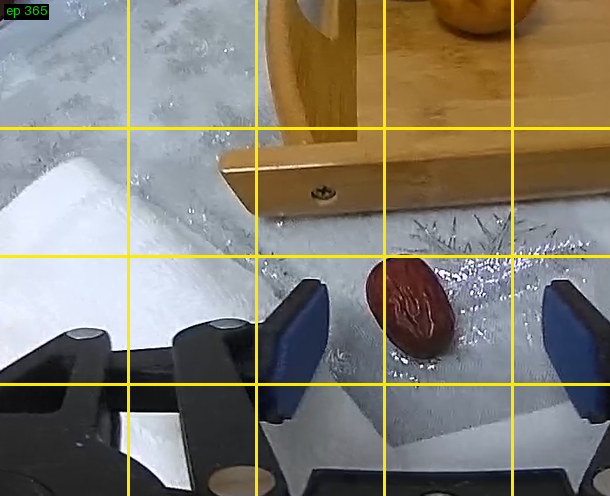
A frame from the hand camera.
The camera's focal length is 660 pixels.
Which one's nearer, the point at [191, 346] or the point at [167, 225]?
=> the point at [191, 346]
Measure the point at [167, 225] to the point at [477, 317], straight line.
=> 9.5 cm
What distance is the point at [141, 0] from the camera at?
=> 36.6 cm
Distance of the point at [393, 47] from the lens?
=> 27.7 cm
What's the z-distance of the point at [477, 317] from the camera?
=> 18.8 cm
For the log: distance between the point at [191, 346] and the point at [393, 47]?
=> 21.0 cm
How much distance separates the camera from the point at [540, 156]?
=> 19.5 cm
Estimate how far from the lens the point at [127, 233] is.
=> 18.4 cm
